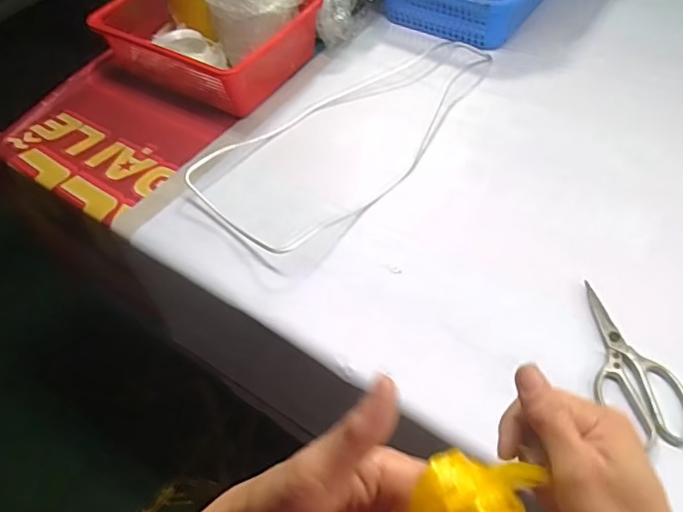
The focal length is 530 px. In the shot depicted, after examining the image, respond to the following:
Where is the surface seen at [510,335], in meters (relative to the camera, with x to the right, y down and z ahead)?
(0.211, 0.099, 0.655)

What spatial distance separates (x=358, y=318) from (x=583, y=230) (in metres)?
0.342

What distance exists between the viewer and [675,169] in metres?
0.767

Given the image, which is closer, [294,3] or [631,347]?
[631,347]

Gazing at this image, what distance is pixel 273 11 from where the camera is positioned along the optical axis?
89.6cm

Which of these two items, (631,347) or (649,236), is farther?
(649,236)

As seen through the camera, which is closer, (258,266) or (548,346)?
(548,346)

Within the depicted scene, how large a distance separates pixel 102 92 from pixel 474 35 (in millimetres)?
731

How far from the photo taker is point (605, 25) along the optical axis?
1.044 m

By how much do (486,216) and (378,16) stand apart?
22.41 inches

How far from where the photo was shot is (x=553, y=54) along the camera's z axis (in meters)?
0.979

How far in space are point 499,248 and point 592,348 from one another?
7.27 inches

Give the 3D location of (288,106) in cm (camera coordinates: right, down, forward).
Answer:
(-9.5, -26.9, 96.4)

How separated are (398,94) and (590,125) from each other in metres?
0.323

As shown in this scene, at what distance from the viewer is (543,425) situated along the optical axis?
0.854 ft

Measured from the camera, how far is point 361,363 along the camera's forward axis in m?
0.635

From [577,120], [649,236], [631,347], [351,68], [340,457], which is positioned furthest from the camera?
[351,68]

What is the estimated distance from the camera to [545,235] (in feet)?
2.421

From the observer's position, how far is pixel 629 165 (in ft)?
2.568

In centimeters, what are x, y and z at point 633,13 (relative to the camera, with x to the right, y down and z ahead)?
(59.3, -49.1, 106.0)

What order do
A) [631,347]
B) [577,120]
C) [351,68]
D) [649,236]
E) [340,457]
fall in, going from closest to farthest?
[340,457]
[631,347]
[649,236]
[577,120]
[351,68]

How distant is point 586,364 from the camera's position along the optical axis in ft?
1.987

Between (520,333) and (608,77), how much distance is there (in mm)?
538
